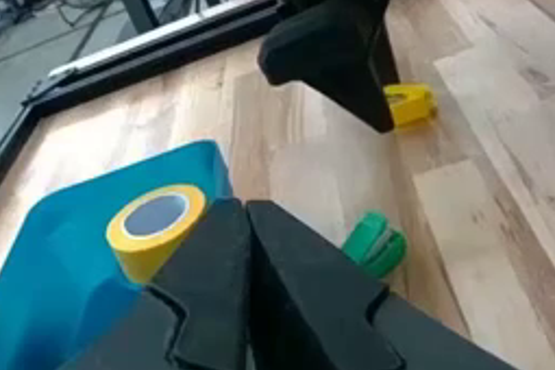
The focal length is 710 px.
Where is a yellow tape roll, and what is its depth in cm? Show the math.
Position in the image: (149, 227)
Edges: (120, 262), (184, 185)
Span in pixels = √((184 - 120)² + (262 - 185)²) = 100 px
Actual span ≈ 6.1 cm
Distance = focal length · actual span / span in pixels = 710 · 6.1 / 100 = 43.3 cm
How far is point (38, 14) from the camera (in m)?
5.005
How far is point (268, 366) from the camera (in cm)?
8.8
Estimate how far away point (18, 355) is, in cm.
37.9
